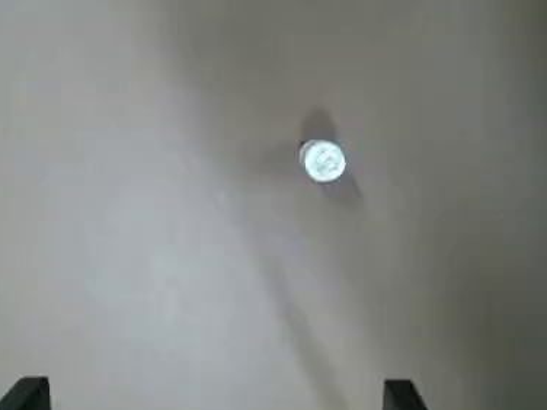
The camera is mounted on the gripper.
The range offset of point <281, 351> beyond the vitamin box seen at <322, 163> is 88 mm.
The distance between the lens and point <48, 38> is 478 mm.
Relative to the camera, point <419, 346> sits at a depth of 582 mm.
